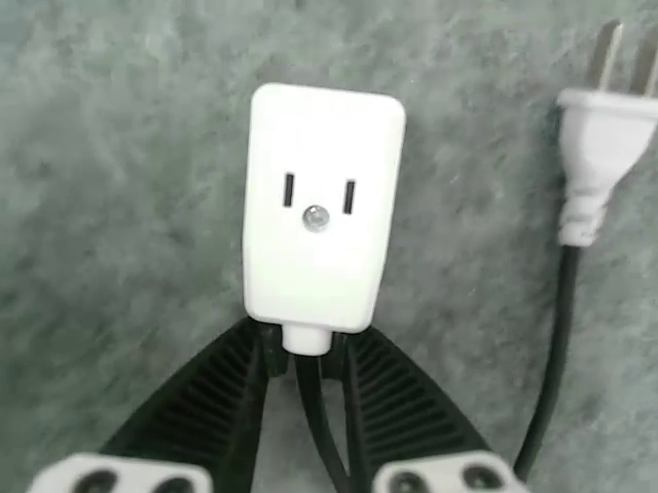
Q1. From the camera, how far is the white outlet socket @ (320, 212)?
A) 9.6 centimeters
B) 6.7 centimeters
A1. A)

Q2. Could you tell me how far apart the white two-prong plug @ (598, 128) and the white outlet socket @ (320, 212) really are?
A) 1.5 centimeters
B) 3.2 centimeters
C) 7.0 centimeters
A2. C)

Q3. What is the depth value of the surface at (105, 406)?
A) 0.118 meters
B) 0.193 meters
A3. A)

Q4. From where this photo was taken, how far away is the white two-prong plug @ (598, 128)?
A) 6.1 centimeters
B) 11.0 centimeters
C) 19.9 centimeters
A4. B)

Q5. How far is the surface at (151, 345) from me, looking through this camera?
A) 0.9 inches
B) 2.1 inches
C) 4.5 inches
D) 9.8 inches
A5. C)

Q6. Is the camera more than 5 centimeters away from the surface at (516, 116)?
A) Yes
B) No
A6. A)

